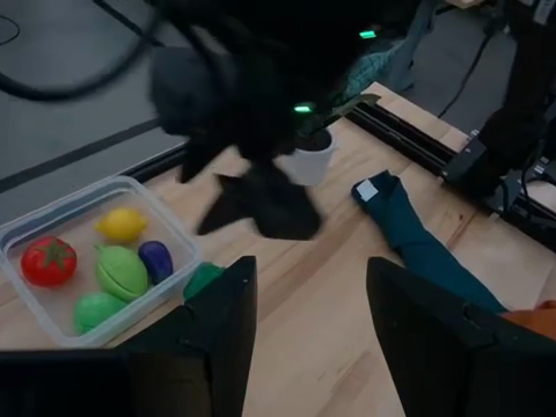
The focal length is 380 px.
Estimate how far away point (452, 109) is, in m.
2.815
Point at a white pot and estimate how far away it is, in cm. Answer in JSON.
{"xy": [306, 163], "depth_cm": 58.0}
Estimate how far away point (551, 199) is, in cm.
71.6
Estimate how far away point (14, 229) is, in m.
0.406
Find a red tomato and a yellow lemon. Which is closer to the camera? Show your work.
Red tomato: pixel (49, 256), depth ≈ 40.6 cm
Yellow lemon: pixel (121, 226), depth ≈ 46.5 cm
Comparison: 40.6 < 46.5
Answer: red tomato
